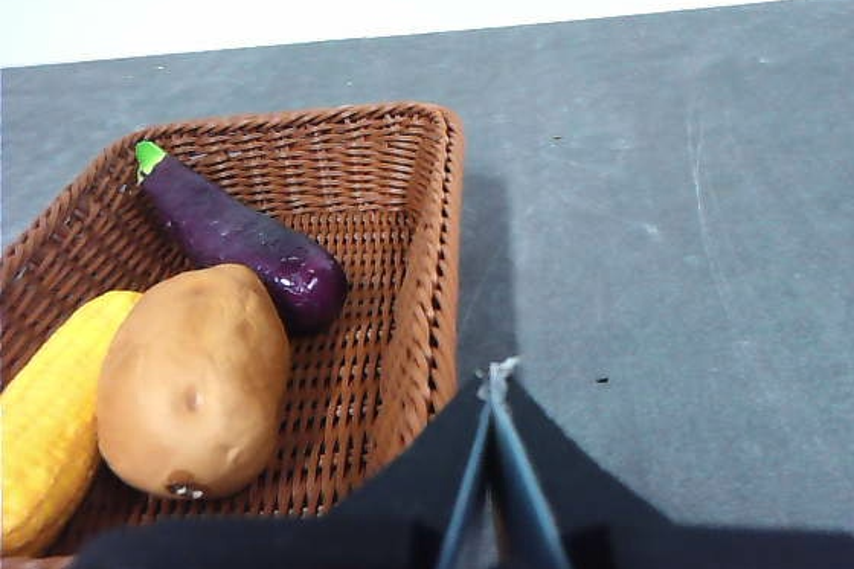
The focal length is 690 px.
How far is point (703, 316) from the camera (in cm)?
32.0
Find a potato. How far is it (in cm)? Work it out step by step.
Pixel: (194, 385)
Edges: (171, 498), (214, 267)
Size in pixels = sqrt((214 - 171)^2 + (498 - 267)^2) = 235 px
True size ≈ 8.2 cm
Depth = focal length * true size / size in pixels = 690 * 8.2 / 235 = 24.1 cm
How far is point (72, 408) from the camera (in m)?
0.230
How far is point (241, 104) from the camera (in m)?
0.586
